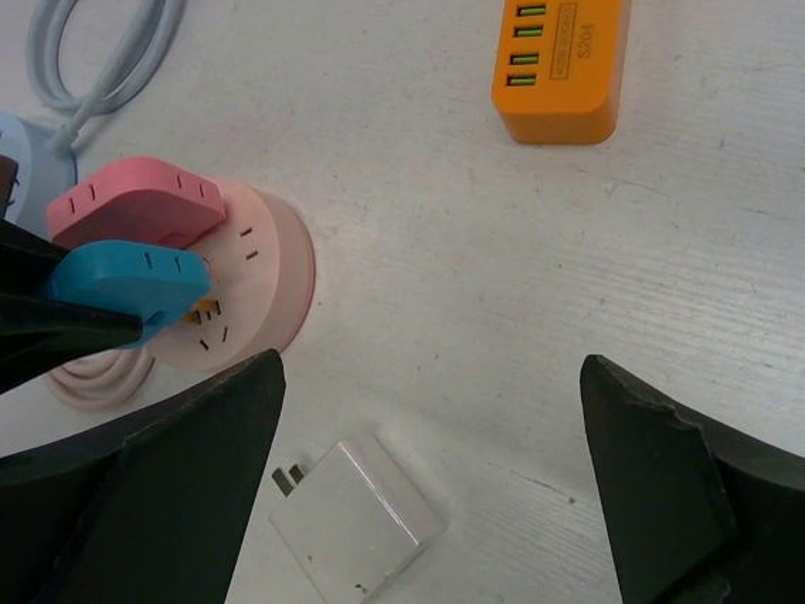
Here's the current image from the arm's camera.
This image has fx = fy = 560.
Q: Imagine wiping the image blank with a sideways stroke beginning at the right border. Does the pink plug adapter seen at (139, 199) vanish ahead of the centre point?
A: No.
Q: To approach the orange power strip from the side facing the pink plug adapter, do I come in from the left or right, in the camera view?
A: Left.
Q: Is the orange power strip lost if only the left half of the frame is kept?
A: Yes.
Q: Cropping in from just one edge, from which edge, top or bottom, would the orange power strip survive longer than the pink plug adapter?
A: Bottom.
